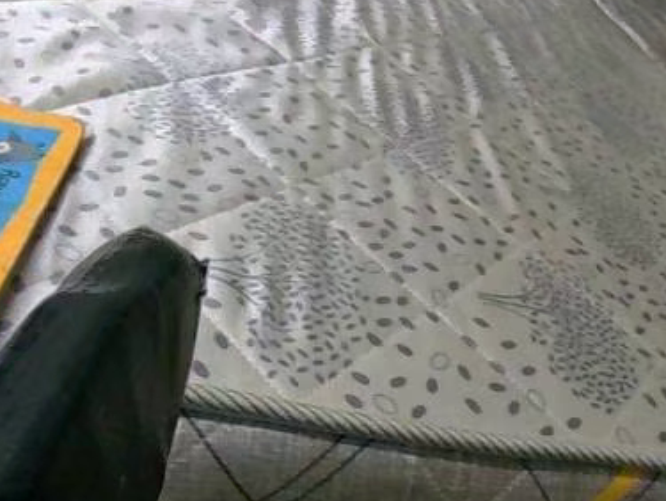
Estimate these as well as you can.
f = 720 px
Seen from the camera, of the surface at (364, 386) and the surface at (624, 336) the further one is the surface at (624, 336).
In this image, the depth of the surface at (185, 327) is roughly 0.097m.
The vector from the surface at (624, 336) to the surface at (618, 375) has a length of 0.035m.
